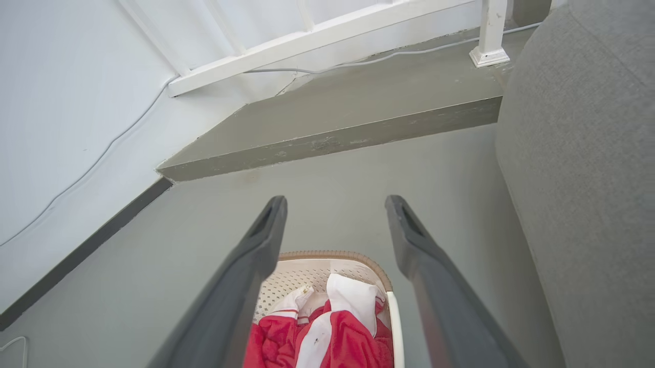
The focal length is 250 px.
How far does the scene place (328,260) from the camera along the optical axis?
1.189 feet

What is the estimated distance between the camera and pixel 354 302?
1.183 feet

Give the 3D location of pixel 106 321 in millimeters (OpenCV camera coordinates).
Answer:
(-557, 351, 599)

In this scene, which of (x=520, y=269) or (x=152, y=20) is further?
(x=152, y=20)

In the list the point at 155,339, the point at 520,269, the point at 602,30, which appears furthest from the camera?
the point at 155,339

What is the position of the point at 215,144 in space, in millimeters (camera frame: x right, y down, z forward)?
(-353, -117, 783)

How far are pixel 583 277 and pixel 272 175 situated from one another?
2.101ft

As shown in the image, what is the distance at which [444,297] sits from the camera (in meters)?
0.07

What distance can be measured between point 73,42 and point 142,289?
62.3cm

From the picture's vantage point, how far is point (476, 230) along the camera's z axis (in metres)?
0.43

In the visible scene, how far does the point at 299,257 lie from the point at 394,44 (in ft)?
2.38

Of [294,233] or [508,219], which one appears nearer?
[508,219]

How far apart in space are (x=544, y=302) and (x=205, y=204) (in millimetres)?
780

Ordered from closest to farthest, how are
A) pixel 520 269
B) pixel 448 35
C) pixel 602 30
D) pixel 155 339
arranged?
pixel 602 30 → pixel 520 269 → pixel 155 339 → pixel 448 35

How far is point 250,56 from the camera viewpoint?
0.63 meters

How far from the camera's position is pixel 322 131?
0.64 m

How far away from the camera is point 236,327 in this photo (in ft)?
0.20

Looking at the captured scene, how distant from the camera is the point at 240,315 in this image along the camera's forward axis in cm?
6.5

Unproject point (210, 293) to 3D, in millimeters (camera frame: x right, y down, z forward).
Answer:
(-31, 30, 66)

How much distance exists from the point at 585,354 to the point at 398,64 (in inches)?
27.75

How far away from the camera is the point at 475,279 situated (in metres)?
0.39

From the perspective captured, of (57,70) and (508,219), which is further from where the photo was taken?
(57,70)

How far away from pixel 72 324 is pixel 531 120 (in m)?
1.08
